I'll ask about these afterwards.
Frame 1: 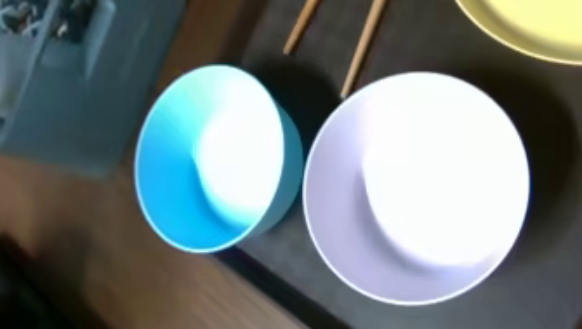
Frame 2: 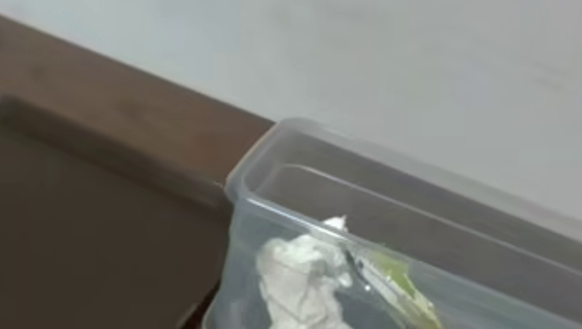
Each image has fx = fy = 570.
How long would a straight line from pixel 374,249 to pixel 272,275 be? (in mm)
62
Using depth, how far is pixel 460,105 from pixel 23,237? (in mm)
423
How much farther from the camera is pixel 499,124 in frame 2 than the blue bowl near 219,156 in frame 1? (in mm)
165
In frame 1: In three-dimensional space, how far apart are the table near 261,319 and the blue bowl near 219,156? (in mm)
119
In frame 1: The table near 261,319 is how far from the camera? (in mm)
377
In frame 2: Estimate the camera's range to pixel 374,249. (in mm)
282
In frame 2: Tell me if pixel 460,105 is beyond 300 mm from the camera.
Yes.
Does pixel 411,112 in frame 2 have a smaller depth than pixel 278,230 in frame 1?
No.
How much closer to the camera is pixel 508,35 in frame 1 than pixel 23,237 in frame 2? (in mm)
48
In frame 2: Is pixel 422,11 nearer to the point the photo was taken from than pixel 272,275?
No.
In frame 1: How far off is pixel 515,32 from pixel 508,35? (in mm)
7
